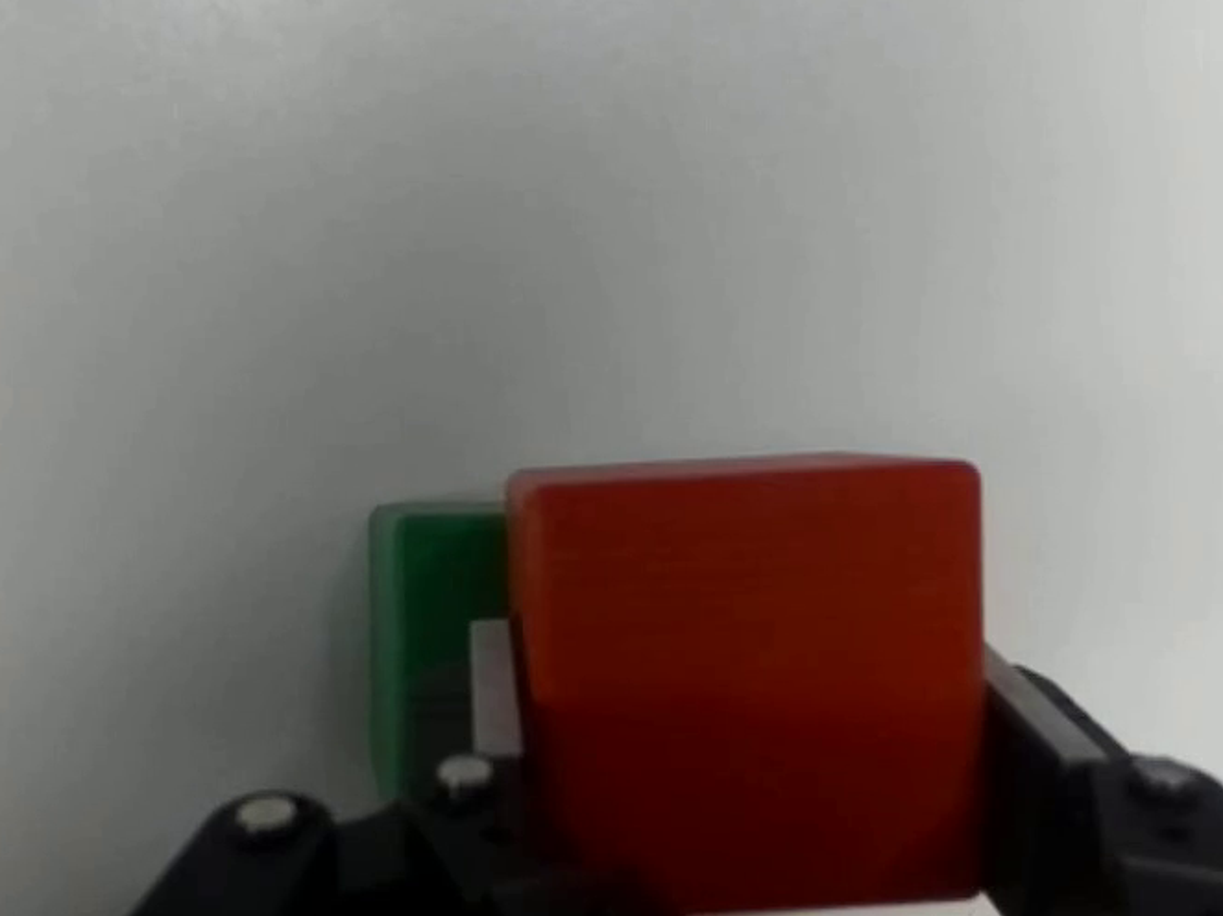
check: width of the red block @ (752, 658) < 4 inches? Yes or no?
Yes.

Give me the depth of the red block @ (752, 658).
~5.7 inches.

